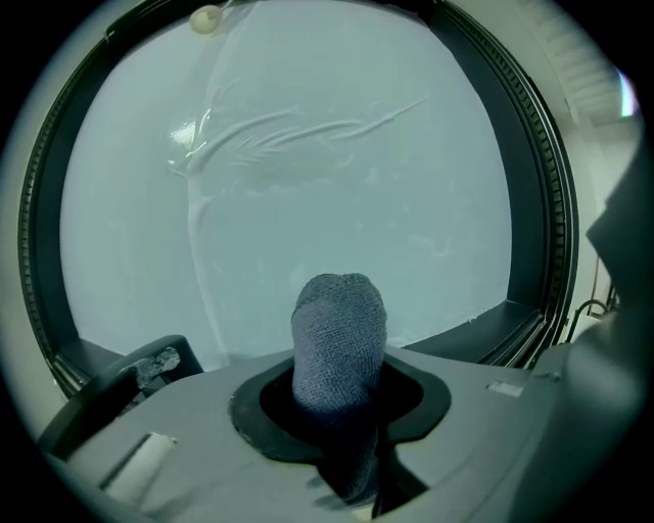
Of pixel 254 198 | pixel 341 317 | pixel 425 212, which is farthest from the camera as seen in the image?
pixel 425 212

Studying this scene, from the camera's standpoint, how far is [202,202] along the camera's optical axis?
0.297 feet

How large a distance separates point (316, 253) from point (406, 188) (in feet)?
0.30

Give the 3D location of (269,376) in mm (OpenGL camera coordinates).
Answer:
(-28, -54, -60)

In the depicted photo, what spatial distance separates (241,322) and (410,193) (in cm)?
17.0

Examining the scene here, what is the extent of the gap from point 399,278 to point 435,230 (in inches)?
2.25

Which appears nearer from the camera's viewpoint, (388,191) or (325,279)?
(325,279)

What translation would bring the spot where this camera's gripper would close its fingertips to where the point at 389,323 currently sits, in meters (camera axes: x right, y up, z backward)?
(0.045, 0.000, -0.015)

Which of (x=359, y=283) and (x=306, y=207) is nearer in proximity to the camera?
(x=359, y=283)

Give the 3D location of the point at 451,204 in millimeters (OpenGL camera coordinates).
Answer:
(119, 56, -122)

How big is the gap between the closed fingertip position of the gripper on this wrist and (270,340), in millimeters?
55

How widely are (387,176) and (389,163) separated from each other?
0.038ft

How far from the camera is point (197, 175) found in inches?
3.41

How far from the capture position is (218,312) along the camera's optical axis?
0.10 meters

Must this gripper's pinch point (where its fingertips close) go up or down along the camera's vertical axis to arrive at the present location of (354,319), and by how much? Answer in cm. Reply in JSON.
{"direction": "up", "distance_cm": 2.9}

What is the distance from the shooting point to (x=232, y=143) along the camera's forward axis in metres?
0.09

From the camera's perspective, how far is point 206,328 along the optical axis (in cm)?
10.1

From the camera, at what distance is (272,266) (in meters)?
0.10

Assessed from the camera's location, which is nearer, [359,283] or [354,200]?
[359,283]

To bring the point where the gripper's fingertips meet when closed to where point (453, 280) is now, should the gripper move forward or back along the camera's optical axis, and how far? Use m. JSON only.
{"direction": "forward", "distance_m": 0.023}

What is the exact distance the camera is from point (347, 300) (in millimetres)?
68

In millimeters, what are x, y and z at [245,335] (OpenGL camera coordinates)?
(-66, -58, -107)

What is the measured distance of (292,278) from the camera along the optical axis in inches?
4.23

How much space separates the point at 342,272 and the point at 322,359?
6.4 cm

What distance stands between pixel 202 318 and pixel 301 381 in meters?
0.10

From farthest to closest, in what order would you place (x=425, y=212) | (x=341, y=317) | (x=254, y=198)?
(x=425, y=212) → (x=254, y=198) → (x=341, y=317)

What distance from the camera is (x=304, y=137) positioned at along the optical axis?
96 millimetres
